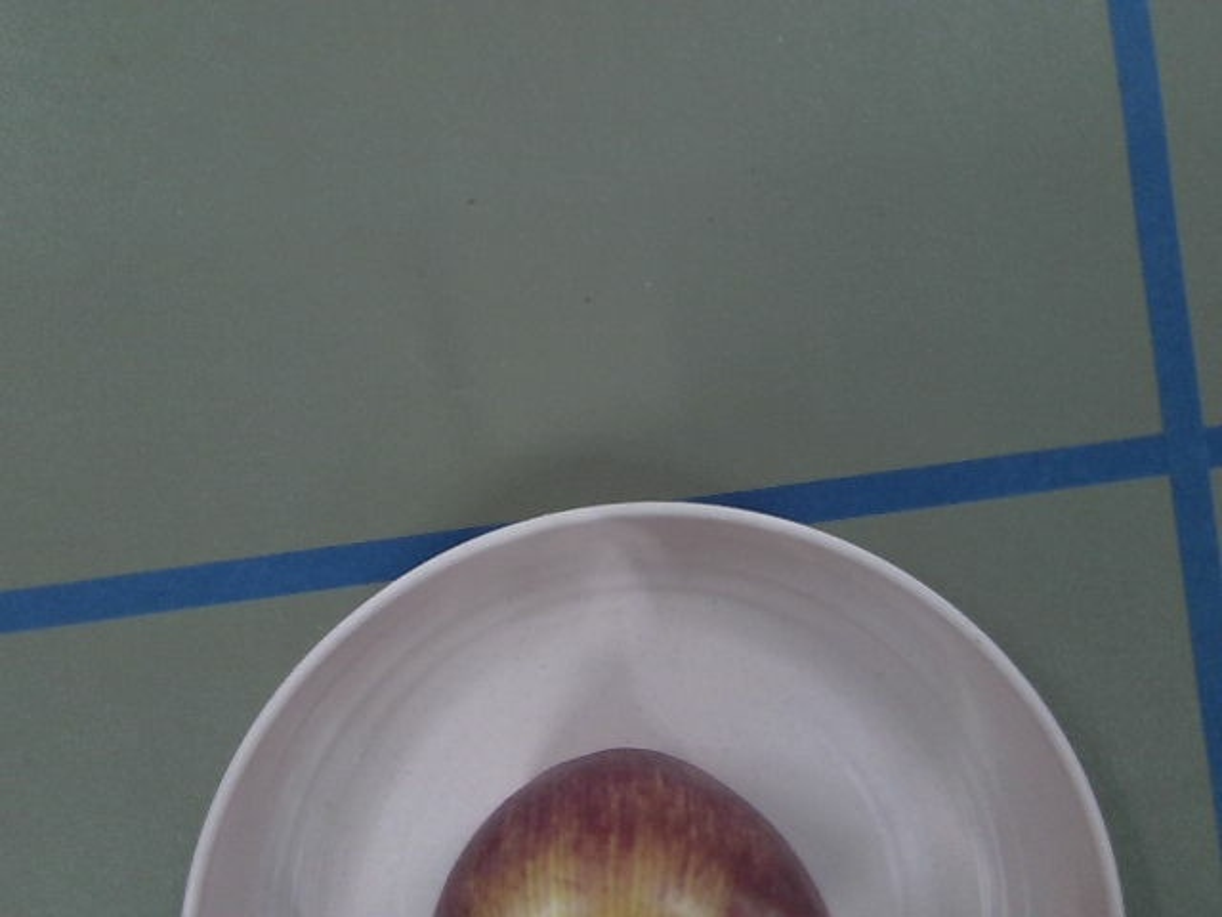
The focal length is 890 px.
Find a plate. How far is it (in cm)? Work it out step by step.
Position in the image: (631, 612)
Edge pixels: (264, 709), (1047, 709)
Size in the image = 1047 - 264 = 783 px
Real size ~ 16.3 cm
Depth = focal length * real size / size in the image = 890 * 16.3 / 783 = 18.5 cm
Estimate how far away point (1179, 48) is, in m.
0.213
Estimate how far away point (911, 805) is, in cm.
20.5
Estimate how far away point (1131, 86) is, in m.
0.213
